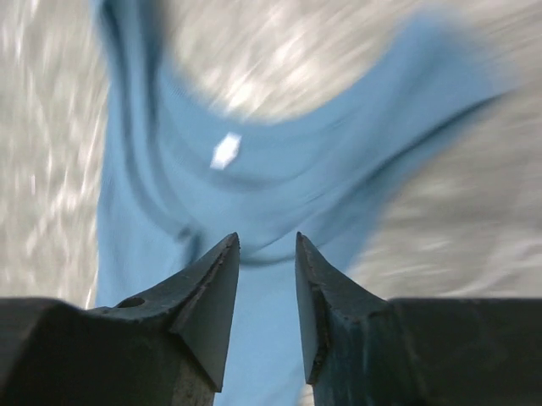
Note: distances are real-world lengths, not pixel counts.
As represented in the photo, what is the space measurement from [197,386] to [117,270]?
0.23 metres

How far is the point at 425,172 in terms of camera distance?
0.666 feet

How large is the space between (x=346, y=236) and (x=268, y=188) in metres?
0.06

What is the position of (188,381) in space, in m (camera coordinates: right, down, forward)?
(-0.020, 0.040, 0.074)

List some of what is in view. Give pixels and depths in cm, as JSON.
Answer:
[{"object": "small white tag", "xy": [226, 151], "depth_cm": 23.5}]

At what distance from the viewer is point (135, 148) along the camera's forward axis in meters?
0.25

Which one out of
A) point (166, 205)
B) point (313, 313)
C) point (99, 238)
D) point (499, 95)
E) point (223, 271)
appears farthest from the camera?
point (99, 238)

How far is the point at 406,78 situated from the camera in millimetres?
197

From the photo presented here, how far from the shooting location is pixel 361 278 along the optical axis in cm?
22.4

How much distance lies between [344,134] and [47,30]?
24.8 centimetres

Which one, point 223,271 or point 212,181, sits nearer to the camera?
point 223,271

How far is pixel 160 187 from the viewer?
0.25m

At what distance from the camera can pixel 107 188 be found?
0.878ft

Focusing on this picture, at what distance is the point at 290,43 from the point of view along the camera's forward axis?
0.21 metres

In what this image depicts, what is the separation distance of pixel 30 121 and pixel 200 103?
162 mm

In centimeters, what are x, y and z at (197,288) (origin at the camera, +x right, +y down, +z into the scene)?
(-2.1, 2.3, 8.7)

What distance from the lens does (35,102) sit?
275 millimetres
